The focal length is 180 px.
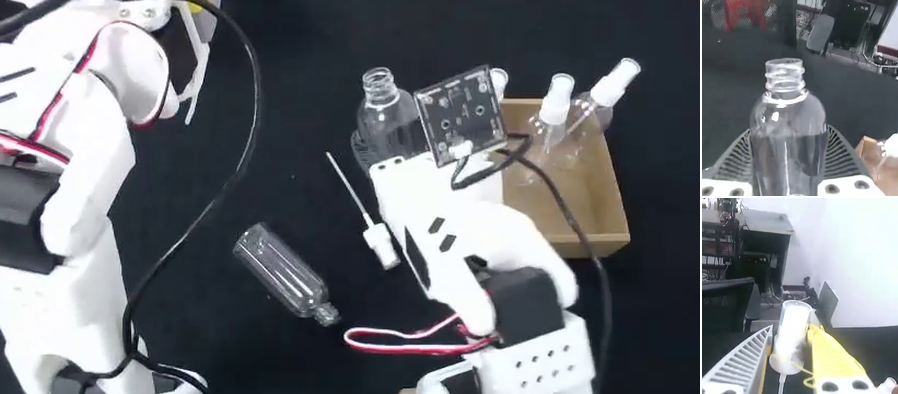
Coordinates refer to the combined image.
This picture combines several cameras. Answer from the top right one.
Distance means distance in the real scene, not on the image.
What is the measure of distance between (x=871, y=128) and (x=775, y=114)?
0.295 metres

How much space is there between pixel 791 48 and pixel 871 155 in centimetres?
31.3

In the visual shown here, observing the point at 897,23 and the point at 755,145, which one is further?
the point at 897,23

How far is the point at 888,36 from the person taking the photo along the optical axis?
190.4 centimetres

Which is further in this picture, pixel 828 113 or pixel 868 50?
pixel 868 50

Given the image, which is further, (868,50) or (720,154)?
(868,50)

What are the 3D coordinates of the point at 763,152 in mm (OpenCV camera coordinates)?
(-21, 30, 103)

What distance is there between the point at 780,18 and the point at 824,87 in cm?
27.2

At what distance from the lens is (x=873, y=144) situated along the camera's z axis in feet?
0.946

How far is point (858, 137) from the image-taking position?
1.108 ft

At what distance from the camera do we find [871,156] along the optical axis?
0.297 meters

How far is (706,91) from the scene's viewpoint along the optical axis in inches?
14.81

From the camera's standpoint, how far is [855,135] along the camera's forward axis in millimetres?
338

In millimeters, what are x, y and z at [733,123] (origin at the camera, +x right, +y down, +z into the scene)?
(-121, 46, 337)

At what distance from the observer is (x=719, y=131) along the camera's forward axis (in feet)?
1.069

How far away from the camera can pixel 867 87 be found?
0.413 meters

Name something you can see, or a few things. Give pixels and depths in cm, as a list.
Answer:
- open bottle (786, 106): 9.9 cm

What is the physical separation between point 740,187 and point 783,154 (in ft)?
0.101
